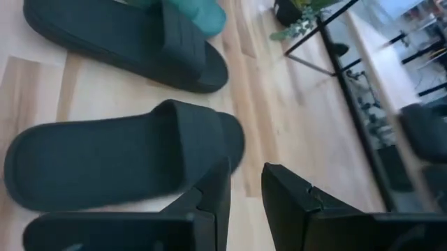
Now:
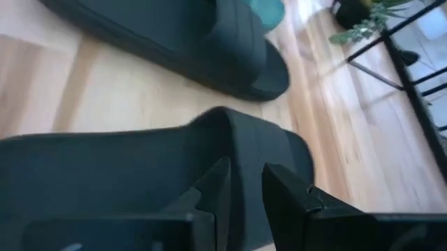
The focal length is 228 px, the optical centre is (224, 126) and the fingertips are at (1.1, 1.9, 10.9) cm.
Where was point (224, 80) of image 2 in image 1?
[176, 78]
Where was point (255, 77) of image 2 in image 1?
[199, 75]
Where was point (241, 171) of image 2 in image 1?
[183, 147]
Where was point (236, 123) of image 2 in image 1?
[179, 111]
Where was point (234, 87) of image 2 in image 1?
[183, 83]
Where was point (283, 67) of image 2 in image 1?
[223, 66]
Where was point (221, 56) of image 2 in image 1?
[171, 62]
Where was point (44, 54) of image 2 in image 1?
[41, 68]
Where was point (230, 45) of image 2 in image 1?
[176, 55]
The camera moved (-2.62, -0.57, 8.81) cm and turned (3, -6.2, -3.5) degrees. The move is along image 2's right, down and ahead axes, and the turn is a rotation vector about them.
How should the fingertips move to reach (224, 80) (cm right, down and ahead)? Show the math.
Match in image 1: (176, 78)
Lens distortion: small
Corrected for the turn = (176, 78) rotated by (-3, 6.2, 3.5) degrees = (204, 89)
Parallax in x = 204 − 224 = -20 px
Pixels from centre = 204 − 224 = -20 px
Depth = (focal length × move right − pixels from centre × move ahead) ÷ parallax = (228 × (-2.62) − (-20) × 8.81) ÷ (-20) = (-597.36 − (-176.2)) ÷ (-20) = -421.16 ÷ (-20) = 21.1 cm
Right of the camera = (x − centre x) × depth ÷ focal length = (224 − 224) × 21.1 ÷ 228 = 0.0 cm
Down from the camera = (y − centre y) × depth ÷ focal length = (80 − 126) × 21.1 ÷ 228 = -4.3 cm
From the fingertips = (right, down, depth) − fingertips = (0.0, -4.3, 21.1) − (1.1, 1.9, 10.9) = (-1.1, -6.2, 10.2) cm
If I closed now, would that point be between the fingertips? no
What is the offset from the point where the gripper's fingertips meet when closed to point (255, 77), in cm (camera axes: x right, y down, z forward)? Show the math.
Match in image 1: (199, 75)
Lens distortion: small
Corrected for the turn = (199, 75) rotated by (-3, 6.2, 3.5) degrees = (227, 87)
Parallax in x = 227 − 255 = -28 px
Pixels from centre = 227 − 224 = 3 px
Depth = (focal length × move right − pixels from centre × move ahead) ÷ parallax = (228 × (-2.62) − 3 × 8.81) ÷ (-28) = (-597.36 − 26.43) ÷ (-28) = -623.79 ÷ (-28) = 22.3 cm
Right of the camera ≈ 3.1 cm
Down from the camera ≈ -4.9 cm
From the fingertips = (right, down, depth) − fingertips = (3.1, -4.9, 22.3) − (1.1, 1.9, 10.9) = (2.0, -6.8, 11.4) cm
If I closed now, would that point be between the fingertips? no
